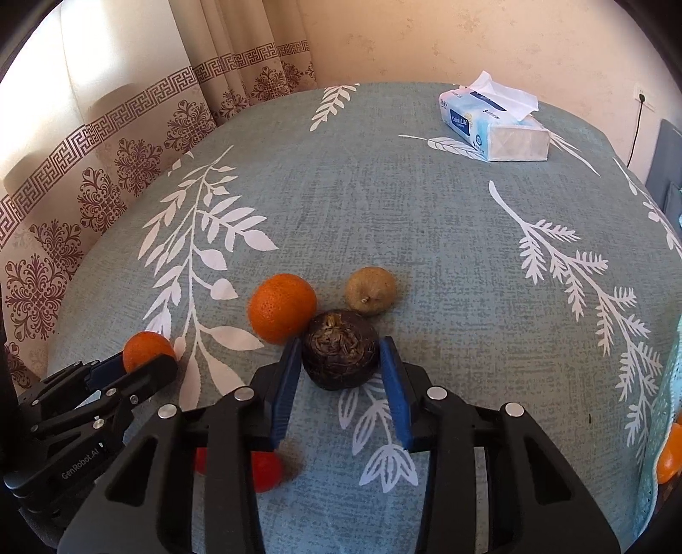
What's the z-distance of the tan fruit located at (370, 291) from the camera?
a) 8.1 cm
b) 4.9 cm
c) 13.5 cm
c)
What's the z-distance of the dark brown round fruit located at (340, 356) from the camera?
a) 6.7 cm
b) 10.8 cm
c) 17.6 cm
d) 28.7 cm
b)
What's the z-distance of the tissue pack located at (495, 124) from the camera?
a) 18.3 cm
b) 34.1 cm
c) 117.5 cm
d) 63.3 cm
a)
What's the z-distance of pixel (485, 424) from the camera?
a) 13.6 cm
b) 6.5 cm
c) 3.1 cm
b)
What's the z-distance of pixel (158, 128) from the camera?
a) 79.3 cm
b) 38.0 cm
b)
